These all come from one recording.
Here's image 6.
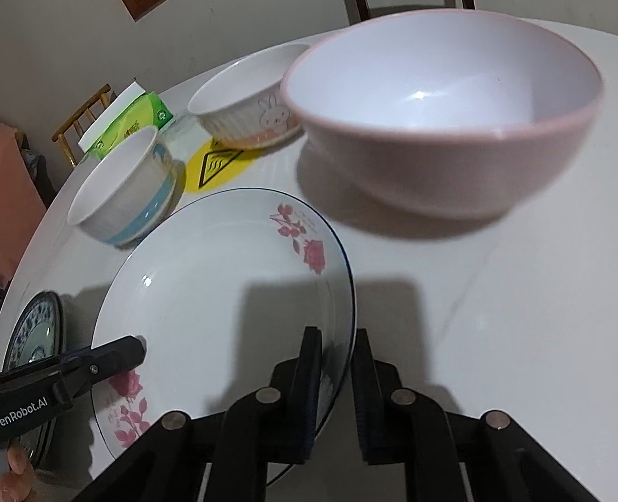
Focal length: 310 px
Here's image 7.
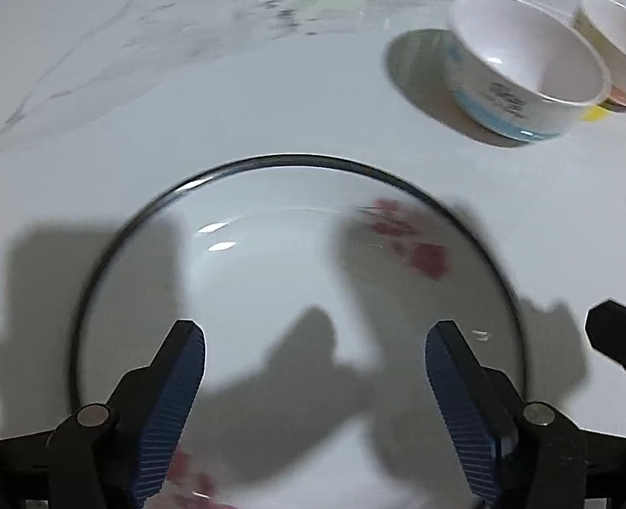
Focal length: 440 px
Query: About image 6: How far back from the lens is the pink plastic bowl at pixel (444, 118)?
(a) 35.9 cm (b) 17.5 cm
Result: (b)
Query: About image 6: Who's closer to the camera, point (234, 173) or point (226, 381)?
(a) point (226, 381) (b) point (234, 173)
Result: (a)
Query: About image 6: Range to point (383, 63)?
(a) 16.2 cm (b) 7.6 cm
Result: (a)
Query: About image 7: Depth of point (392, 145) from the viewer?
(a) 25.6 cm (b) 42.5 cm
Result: (a)
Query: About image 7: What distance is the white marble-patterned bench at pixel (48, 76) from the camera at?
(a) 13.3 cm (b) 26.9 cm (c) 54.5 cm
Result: (b)
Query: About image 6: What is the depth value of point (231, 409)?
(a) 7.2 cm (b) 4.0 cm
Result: (a)
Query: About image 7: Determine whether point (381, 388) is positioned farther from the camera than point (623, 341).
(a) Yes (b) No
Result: (a)
